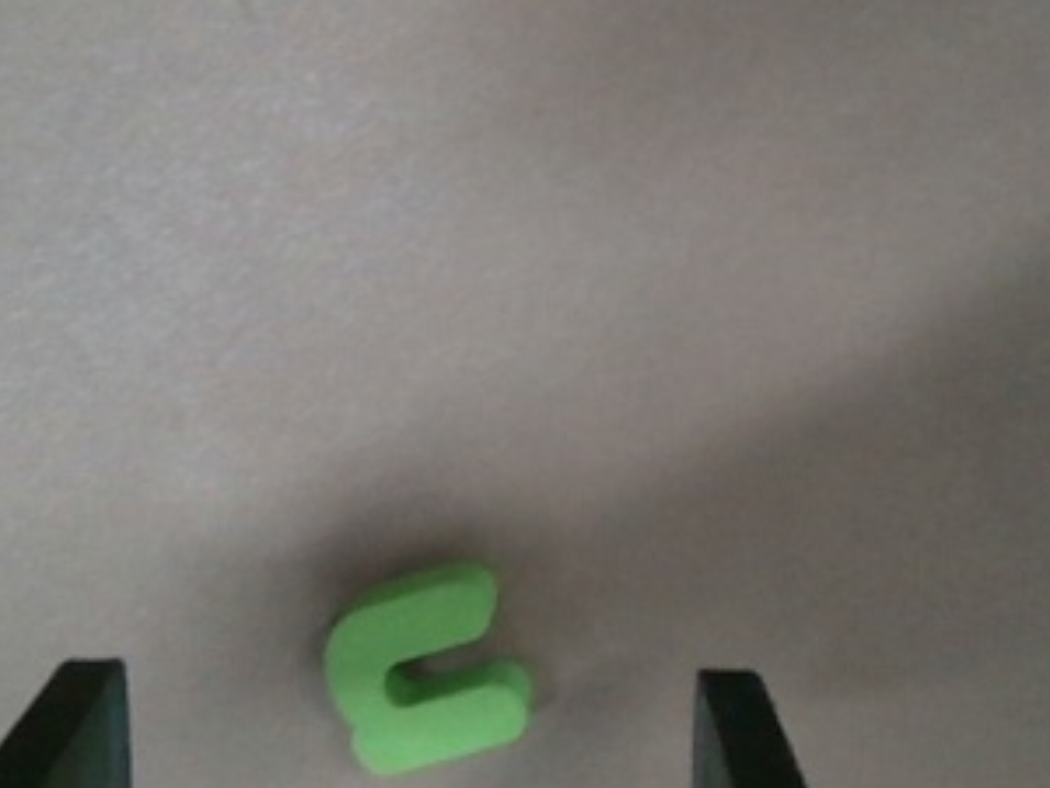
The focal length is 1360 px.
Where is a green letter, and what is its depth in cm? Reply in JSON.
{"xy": [425, 670], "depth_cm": 18.4}
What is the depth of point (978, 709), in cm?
17.6
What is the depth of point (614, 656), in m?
0.181
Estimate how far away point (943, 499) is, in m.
0.174
